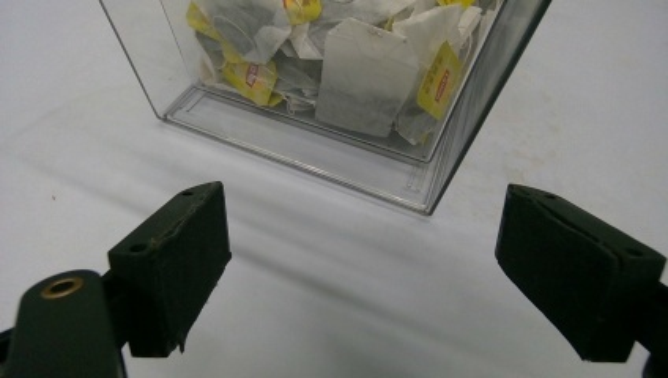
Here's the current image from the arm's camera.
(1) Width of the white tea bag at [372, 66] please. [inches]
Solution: Approximately 1.5 inches
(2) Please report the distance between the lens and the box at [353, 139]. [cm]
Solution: Approximately 17.9 centimetres
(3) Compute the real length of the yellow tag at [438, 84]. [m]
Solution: Approximately 0.026 metres
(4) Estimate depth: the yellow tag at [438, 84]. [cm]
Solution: Approximately 14.6 centimetres
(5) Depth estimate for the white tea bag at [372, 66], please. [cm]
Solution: Approximately 14.1 centimetres
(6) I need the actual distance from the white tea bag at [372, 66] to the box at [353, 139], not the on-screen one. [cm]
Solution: Approximately 4.6 centimetres
